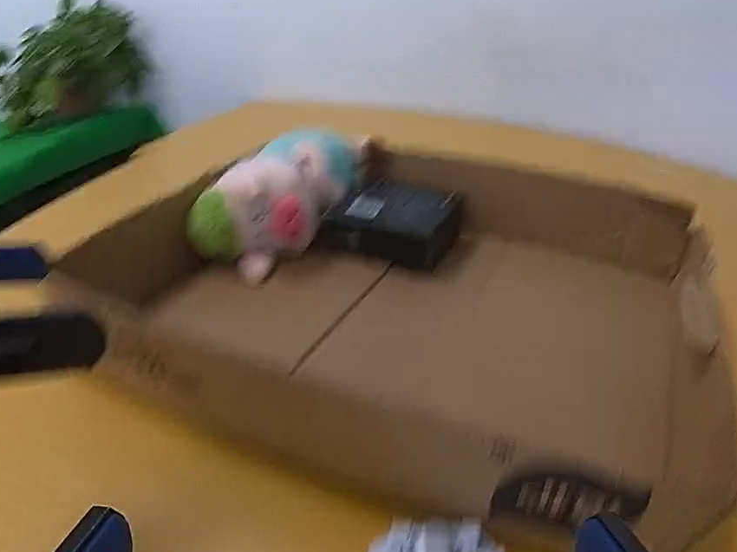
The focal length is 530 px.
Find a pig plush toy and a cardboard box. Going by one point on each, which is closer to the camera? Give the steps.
Pig plush toy: at (263, 208), depth ≈ 48.3 cm
Cardboard box: at (532, 384), depth ≈ 36.2 cm
Depths: 36.2 < 48.3
Closer: cardboard box
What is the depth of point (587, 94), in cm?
85.0
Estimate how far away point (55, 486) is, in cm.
30.6
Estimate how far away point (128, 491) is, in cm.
30.5
